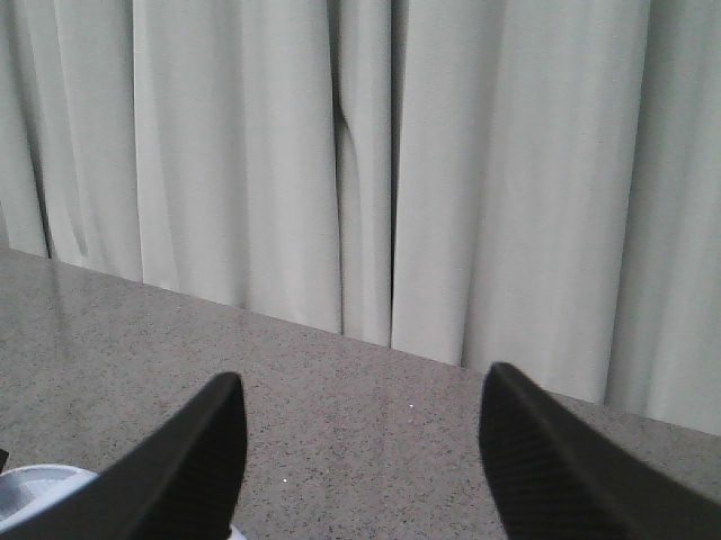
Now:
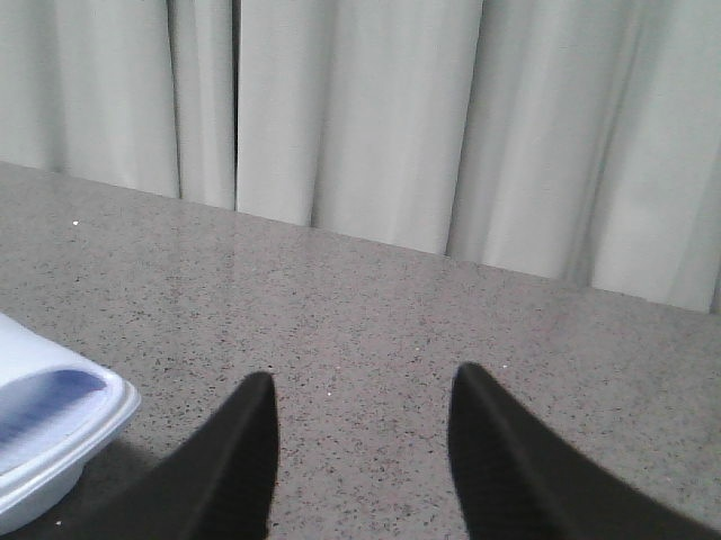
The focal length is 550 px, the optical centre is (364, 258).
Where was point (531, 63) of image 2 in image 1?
[691, 221]
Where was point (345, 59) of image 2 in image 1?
[494, 214]
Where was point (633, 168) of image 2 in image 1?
out of view
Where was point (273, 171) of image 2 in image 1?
[426, 314]
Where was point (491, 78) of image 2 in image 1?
[647, 232]
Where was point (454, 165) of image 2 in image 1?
[610, 316]
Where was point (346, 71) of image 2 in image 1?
[496, 225]
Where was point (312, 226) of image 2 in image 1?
[463, 366]
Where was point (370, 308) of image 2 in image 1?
hidden
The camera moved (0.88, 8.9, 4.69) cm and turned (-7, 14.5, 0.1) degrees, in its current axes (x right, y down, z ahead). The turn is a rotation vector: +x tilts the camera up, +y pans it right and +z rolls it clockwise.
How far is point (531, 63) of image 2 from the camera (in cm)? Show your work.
In image 1: (691, 221)
Lens distortion: small
With the camera's turn undone = (691, 221) rotated by (7, -14.5, -0.1) degrees = (527, 159)
Parallax in y = 159 − 63 = 96 px
Pixels from centre = 159 − 258 = -99 px
Depth = (focal length × move down − pixels from centre × move ahead) / parallax = (550 × 8.9 − (-99) × 4.69) / 96 = (4895 − (-464.31)) / 96 = 5359.31 / 96 = 55.8 cm
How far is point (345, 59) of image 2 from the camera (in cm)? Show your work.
In image 1: (494, 214)
Lens distortion: small
With the camera's turn undone = (494, 214) rotated by (7, -14.5, -0.1) degrees = (353, 147)
Parallax in y = 147 − 59 = 88 px
Pixels from centre = 147 − 258 = -111 px
Depth = (focal length × move down − pixels from centre × move ahead) / parallax = (550 × 8.9 − (-111) × 4.69) / 88 = (4895 − (-520.59)) / 88 = 5415.59 / 88 = 61.5 cm
